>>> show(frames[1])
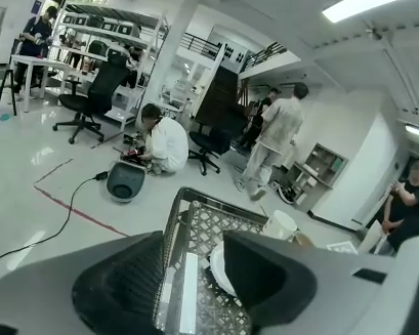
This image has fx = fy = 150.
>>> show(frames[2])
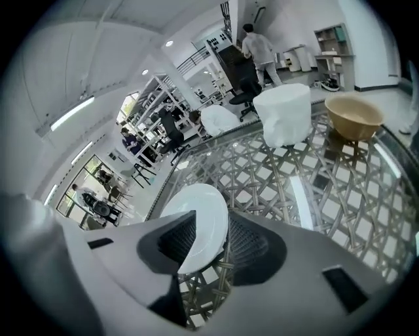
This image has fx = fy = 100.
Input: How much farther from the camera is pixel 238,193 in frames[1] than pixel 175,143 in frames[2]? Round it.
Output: 1 foot.
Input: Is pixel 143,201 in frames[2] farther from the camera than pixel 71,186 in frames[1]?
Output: Yes.
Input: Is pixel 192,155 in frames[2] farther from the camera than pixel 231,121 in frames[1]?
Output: No.
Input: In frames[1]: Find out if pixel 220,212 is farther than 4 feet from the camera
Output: No.
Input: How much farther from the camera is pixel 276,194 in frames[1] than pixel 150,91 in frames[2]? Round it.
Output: 3 feet.
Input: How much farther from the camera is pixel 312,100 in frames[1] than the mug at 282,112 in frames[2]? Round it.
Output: 12 feet.
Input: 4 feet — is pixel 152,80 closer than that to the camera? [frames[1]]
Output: No.
